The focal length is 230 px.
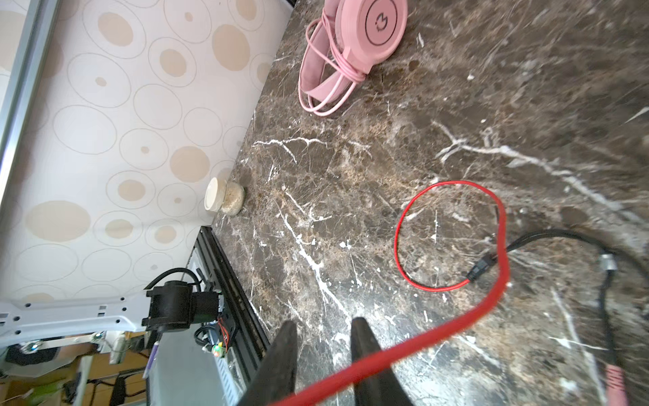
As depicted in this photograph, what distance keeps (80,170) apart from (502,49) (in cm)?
84.7

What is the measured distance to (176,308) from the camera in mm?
453

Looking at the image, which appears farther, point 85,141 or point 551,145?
point 85,141

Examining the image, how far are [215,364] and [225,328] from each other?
0.321 ft

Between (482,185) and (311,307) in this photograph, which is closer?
(482,185)

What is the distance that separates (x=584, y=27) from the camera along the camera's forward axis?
0.204m

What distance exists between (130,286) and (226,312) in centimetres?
43.5

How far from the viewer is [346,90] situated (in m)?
0.406

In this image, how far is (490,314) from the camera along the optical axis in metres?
0.205

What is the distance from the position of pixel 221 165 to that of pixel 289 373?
2.508ft

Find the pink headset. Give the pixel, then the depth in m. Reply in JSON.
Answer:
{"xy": [368, 27], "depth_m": 0.308}

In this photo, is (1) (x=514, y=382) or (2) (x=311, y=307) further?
(2) (x=311, y=307)

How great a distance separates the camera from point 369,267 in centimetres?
30.0

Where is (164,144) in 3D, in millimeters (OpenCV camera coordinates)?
(-445, -147, 634)

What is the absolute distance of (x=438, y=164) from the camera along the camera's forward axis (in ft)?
0.876

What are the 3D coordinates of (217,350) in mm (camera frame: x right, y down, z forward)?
(-226, 296, 481)

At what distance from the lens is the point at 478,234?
0.738 feet

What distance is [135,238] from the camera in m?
0.670
